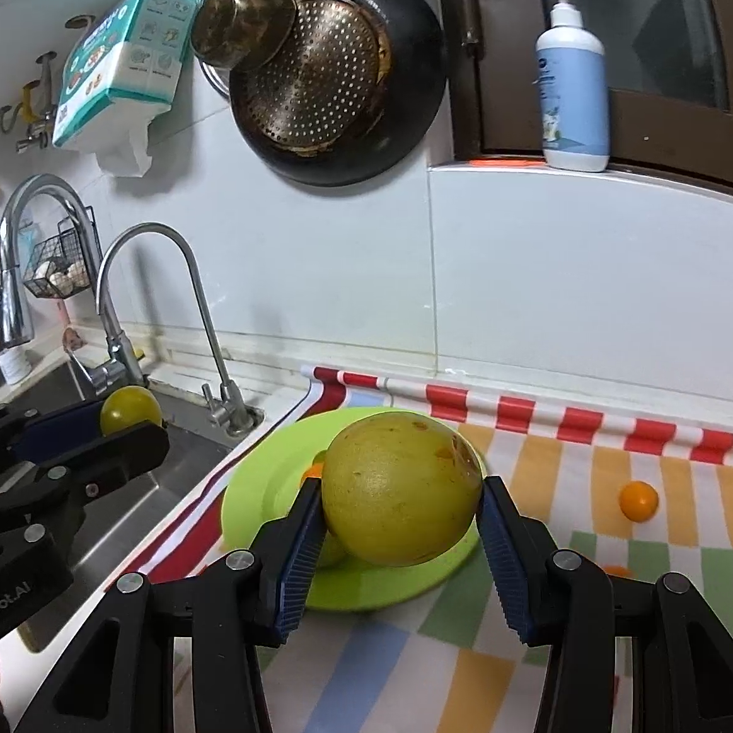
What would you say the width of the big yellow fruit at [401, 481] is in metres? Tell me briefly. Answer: It measures about 0.046 meters.
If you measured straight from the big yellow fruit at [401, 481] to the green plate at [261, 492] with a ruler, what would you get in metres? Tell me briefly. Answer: About 0.253 meters apart.
